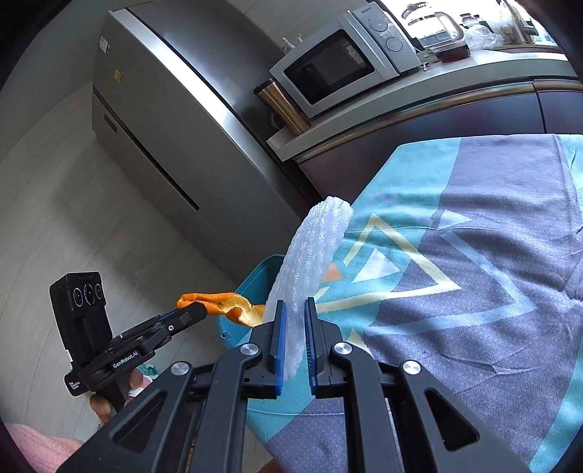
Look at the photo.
Query: What's the length of the vector from the spot at [327, 250] to the steel fridge located at [163, 138]? (in cm)
Result: approx. 84.9 cm
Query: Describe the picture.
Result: A tilted view of a room shows black gripper jaws near a fluffy white object, with a patterned cloth, kitchen appliances and a counter around it.
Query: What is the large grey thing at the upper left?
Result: It is a fridge.
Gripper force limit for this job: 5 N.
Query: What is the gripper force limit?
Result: 5 N
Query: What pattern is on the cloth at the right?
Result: Geometric lines and triangles
Query: Who is nearer to the camera, the steel fridge located at [163, 138] or the spot at [327, 250]?
Result: the spot at [327, 250]
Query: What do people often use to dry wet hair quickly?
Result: A hair dryer
